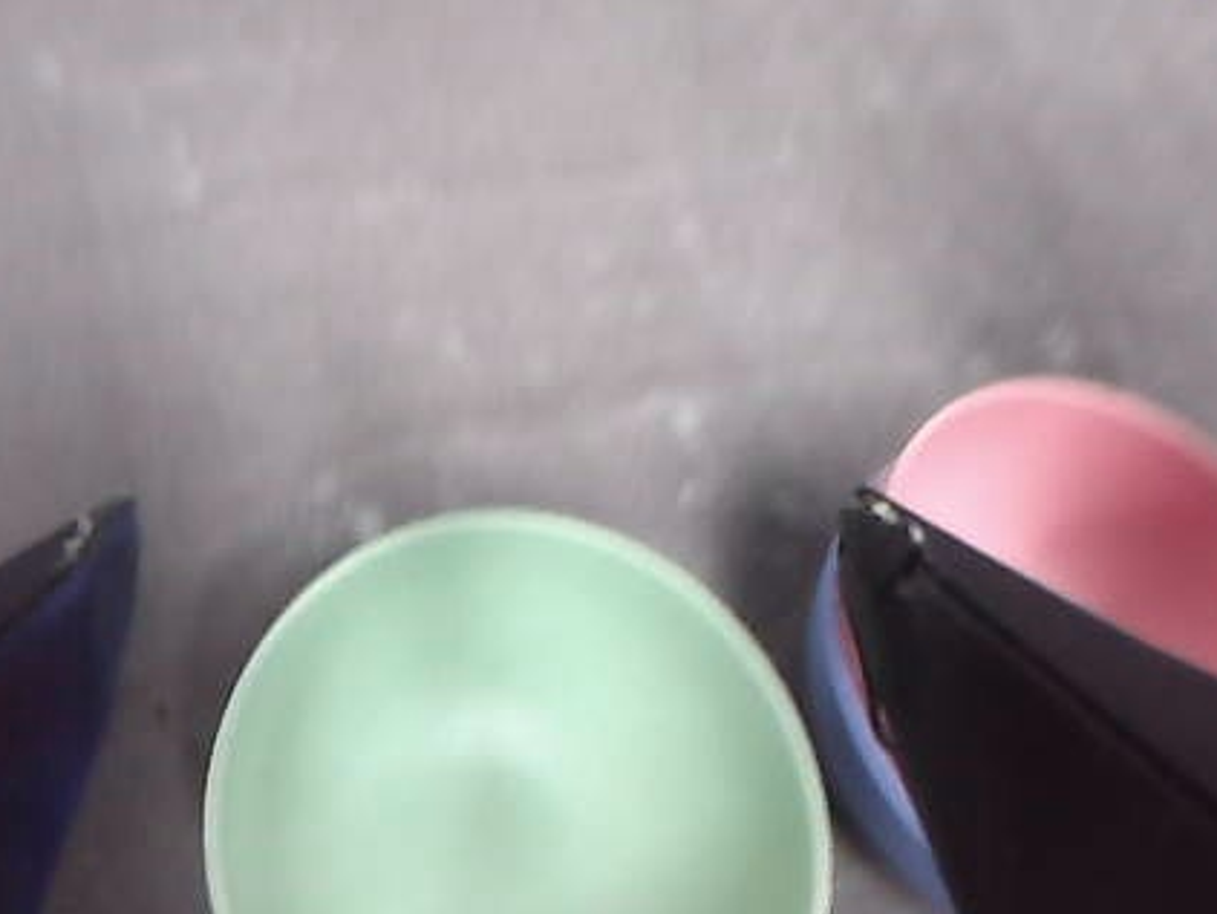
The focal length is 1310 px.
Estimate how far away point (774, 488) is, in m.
0.471
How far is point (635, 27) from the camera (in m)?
0.620
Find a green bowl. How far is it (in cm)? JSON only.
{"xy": [506, 745], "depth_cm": 38.3}
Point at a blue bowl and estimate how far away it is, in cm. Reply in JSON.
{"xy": [863, 777], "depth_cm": 35.3}
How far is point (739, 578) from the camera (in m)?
0.446
